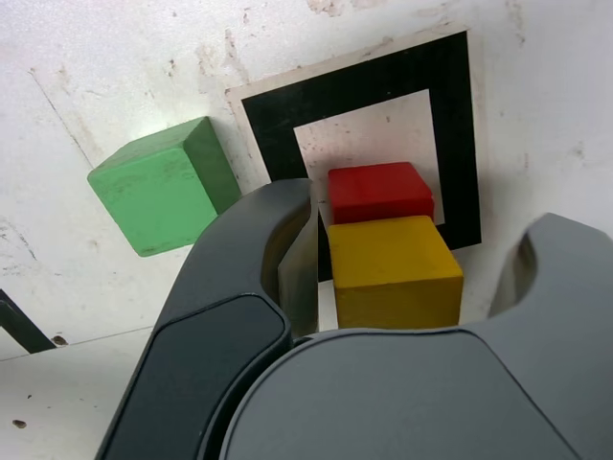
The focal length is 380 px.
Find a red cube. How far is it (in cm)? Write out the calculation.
Pixel: (378, 192)
Edges: (329, 194), (430, 191)
Size in pixels = √((430 - 329)² + (194 - 191)²) = 101 px
True size ≈ 4.1 cm
Distance = focal length · true size / size in pixels = 380 · 4.1 / 101 = 15.4 cm
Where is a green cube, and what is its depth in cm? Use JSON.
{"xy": [162, 186], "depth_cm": 14.1}
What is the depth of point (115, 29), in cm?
14.8
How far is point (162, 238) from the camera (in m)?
0.15
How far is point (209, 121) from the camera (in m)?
0.17
